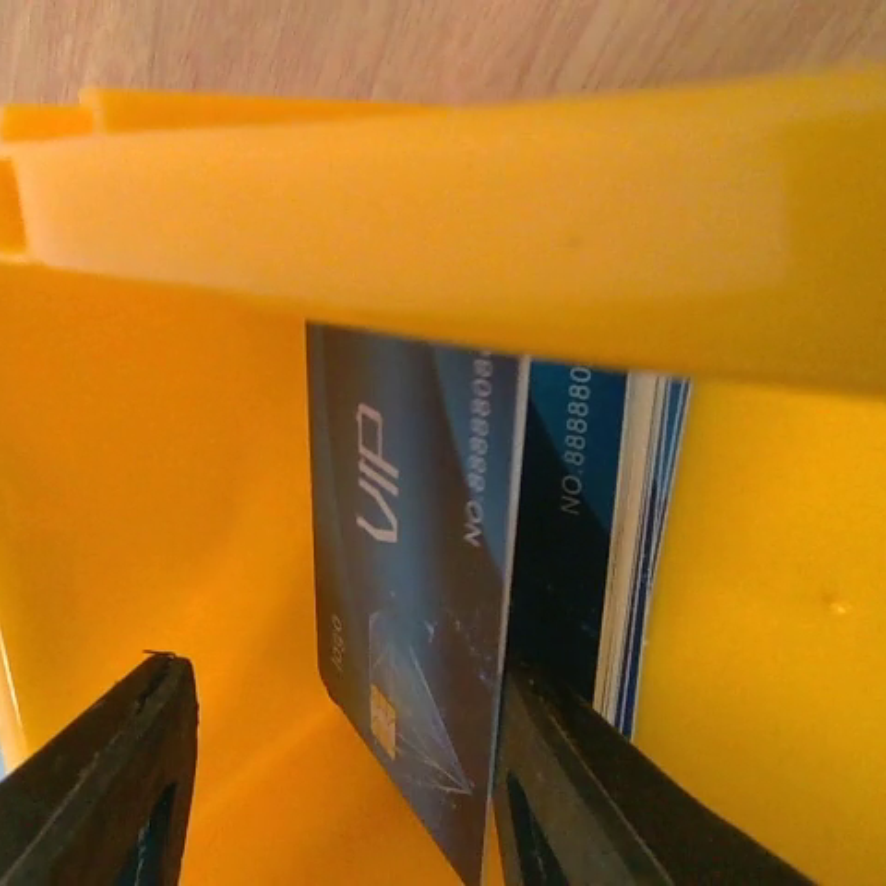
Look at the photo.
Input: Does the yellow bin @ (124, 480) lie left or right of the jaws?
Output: left
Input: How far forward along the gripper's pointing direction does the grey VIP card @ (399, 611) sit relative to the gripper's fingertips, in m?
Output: 0.010 metres
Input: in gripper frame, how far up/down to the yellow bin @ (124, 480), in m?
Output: 0.027 metres up
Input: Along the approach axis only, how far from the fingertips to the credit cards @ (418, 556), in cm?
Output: 0.7 centimetres
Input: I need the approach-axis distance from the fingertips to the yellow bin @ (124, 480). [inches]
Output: 0.3 inches
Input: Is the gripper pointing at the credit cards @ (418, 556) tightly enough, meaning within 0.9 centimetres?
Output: no
